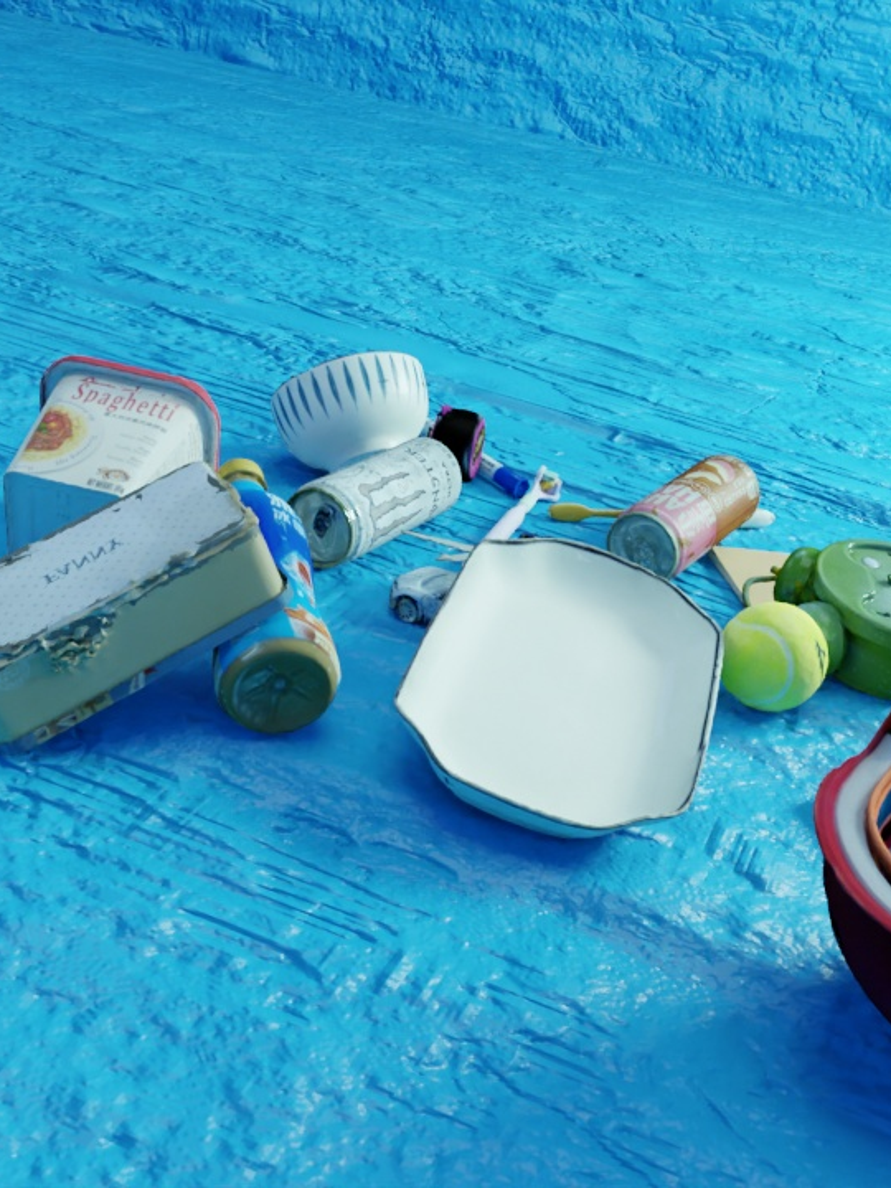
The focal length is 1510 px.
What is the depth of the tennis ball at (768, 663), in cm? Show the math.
Opposite edges: (774, 601), (774, 712)
Real size across the view ≈ 6.6 cm
Apparent size = 712 − 601 = 111 px
Depth = focal length × real size ÷ apparent size = 1510 × 6.6 ÷ 111 = 89.8 cm
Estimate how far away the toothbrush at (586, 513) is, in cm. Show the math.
Opposite edges: (547, 513), (775, 519)
Real size across the view ≈ 17.5 cm
Apparent size = √((775 − 547)² + (519 − 513)²) = 228 px
Depth = focal length × real size ÷ apparent size = 1510 × 17.5 ÷ 228 = 115.9 cm
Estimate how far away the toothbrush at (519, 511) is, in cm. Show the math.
Opposite edges: (549, 468), (491, 540)
Real size across the view ≈ 6.6 cm
Apparent size = √((549 − 491)² + (540 − 468)²) = 92 px
Depth = focal length × real size ÷ apparent size = 1510 × 6.6 ÷ 92 = 108.3 cm
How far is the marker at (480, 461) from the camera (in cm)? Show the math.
Opposite edges: (440, 413), (517, 499)
Real size across the view ≈ 9.2 cm
Apparent size = √((517 − 440)² + (499 − 413)²) = 115 px
Depth = focal length × real size ÷ apparent size = 1510 × 9.2 ÷ 115 = 120.8 cm
